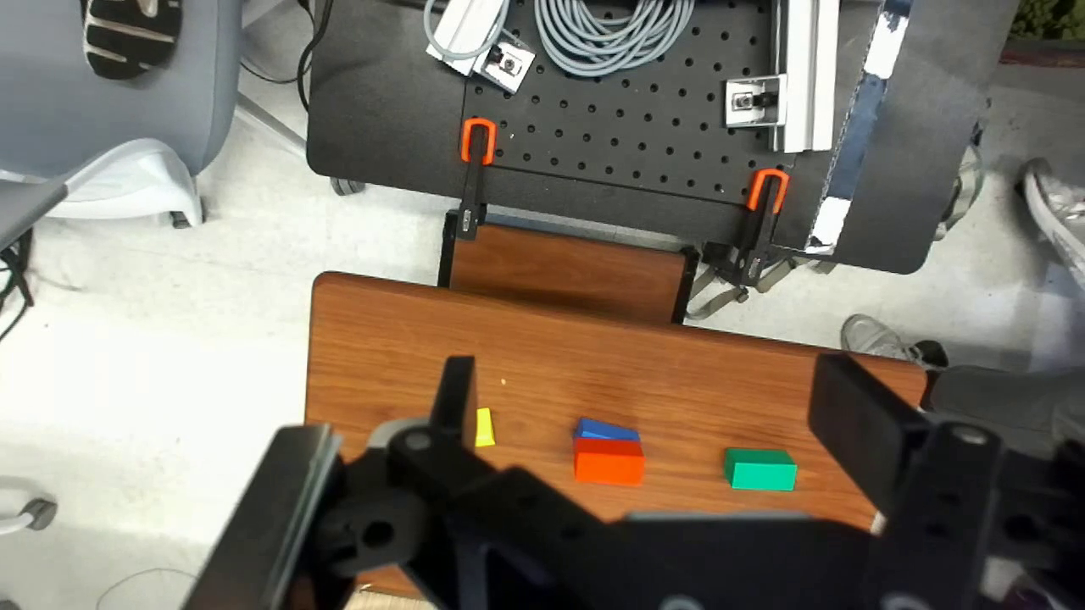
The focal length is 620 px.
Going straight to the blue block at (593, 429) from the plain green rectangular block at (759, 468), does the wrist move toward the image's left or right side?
left

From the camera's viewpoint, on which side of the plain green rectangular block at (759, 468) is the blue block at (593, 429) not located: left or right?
right

